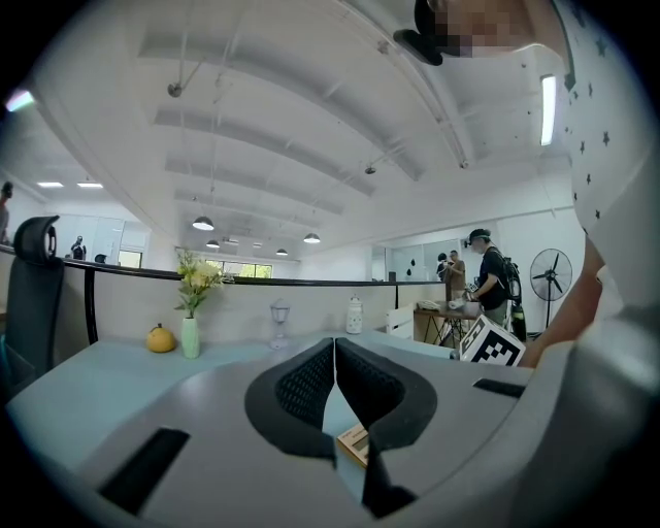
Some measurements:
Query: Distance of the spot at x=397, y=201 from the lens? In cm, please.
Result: Roughly 385.6 cm from the viewpoint.
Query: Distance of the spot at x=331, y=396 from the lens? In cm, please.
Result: Roughly 28.6 cm from the viewpoint.
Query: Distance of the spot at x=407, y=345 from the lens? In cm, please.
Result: Roughly 56.5 cm from the viewpoint.
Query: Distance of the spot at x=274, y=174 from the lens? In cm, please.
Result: Roughly 358.7 cm from the viewpoint.
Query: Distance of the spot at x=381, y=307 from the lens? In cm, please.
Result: Roughly 110.9 cm from the viewpoint.
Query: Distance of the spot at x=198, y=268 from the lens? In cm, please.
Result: Roughly 39.5 cm from the viewpoint.
